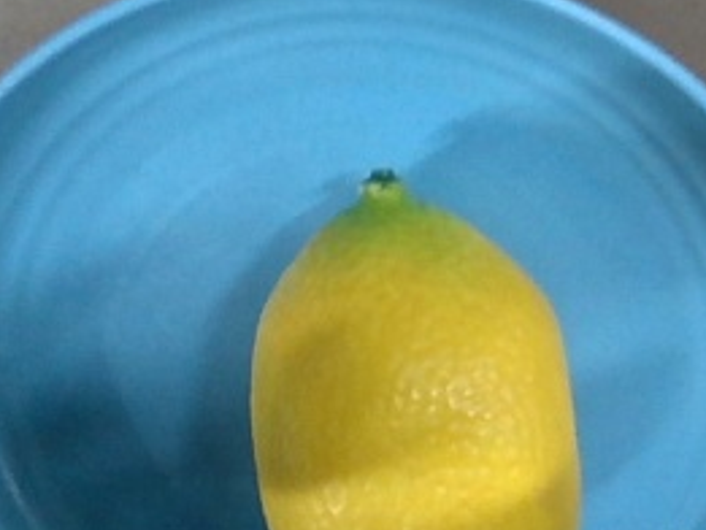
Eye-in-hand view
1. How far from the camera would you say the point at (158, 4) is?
about 180 millimeters
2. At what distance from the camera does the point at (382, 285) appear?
about 179 millimeters
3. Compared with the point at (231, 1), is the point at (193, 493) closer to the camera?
no
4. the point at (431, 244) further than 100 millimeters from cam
yes
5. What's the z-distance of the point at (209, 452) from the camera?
about 237 millimeters
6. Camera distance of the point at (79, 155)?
about 207 millimeters
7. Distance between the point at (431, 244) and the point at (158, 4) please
about 63 millimeters
